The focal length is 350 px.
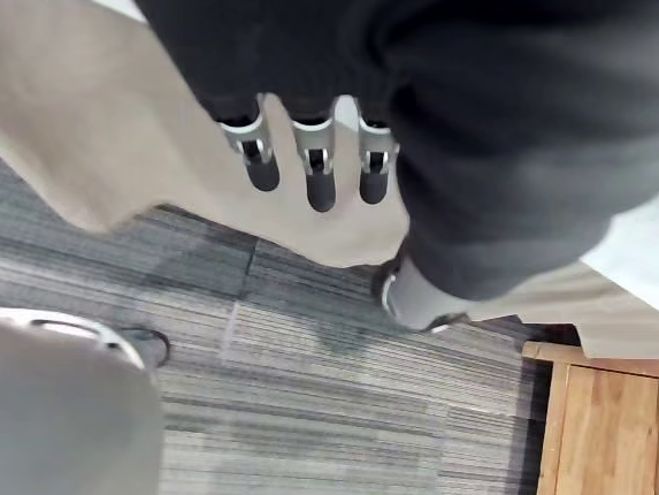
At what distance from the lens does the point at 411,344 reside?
672 millimetres

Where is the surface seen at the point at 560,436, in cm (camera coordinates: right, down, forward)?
(45.9, 37.6, 65.8)

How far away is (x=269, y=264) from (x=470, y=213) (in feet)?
1.77

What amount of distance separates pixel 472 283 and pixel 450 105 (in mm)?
41

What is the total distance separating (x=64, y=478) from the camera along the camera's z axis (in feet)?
0.45

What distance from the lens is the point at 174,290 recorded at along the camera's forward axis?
1.747 ft

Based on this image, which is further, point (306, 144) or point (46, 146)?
point (46, 146)

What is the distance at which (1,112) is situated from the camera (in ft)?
0.63

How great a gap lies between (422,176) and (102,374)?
18.7 cm

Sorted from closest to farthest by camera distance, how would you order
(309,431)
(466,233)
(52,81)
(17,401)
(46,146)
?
(466,233) < (17,401) < (52,81) < (46,146) < (309,431)

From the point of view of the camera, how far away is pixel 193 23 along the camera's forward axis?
64 millimetres

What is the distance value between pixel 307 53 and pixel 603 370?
805mm

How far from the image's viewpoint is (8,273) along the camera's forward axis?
46.7 cm

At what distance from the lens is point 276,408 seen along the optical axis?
1.871 feet

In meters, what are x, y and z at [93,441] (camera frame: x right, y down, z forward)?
(-0.101, 0.083, 0.154)

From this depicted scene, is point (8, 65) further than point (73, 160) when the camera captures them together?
No

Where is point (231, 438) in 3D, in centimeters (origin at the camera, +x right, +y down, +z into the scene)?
(-15.0, 29.4, 54.4)

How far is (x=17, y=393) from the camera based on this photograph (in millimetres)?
136

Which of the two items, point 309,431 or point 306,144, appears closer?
point 306,144

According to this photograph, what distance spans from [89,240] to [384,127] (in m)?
0.51

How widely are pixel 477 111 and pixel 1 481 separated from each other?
0.574ft

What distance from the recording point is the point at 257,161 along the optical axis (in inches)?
6.47

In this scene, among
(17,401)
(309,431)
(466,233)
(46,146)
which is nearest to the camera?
(466,233)
